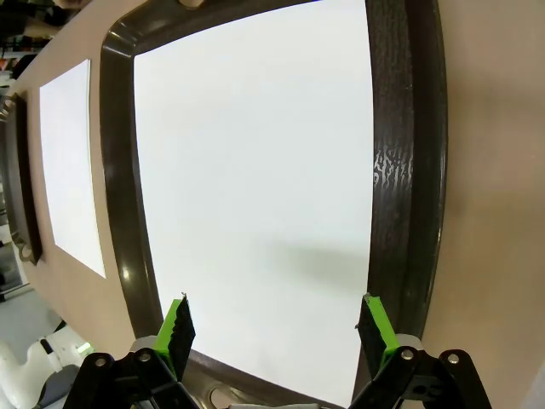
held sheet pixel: not in this picture
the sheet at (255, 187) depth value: 20.7 cm
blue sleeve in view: no
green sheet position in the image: not found
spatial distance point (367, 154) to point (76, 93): 37.9 cm
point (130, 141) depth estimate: 26.7 cm
